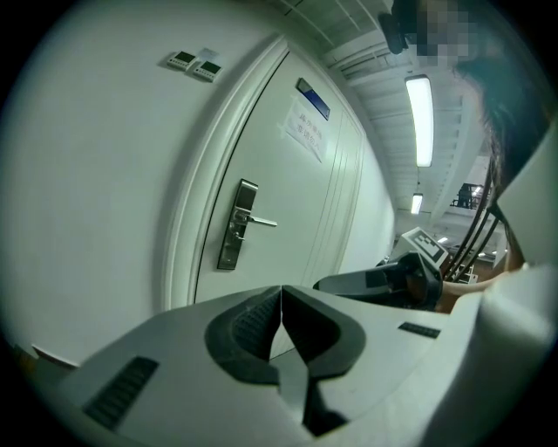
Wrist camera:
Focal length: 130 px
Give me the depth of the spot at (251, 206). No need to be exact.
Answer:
~0.48 meters
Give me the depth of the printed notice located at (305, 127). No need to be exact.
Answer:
~0.60 meters
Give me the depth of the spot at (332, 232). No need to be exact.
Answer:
~0.88 meters
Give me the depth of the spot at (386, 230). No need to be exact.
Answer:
~2.29 meters
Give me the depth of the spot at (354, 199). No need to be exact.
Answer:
~1.01 meters
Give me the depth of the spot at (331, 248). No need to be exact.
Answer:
~0.91 meters
